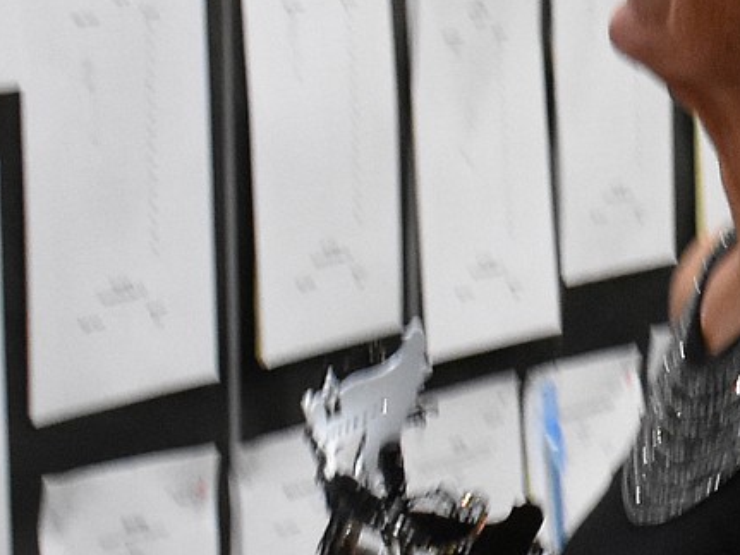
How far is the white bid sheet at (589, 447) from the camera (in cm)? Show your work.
Edges: (552, 363), (558, 550)
Physical size: about 14.3 cm
Apparent size = sqrt((558 - 552)^2 + (550 - 363)^2) = 187 px
Focal length: about 2830 px
Depth = focal length * physical size / apparent size = 2830 * 14.3 / 187 = 216.4 cm
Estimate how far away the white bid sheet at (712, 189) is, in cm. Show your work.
Edges: (700, 122), (705, 240)
Physical size: about 9.6 cm
Apparent size = sqrt((705 - 700)^2 + (240 - 122)^2) = 118 px
Depth = focal length * physical size / apparent size = 2830 * 9.6 / 118 = 230.2 cm
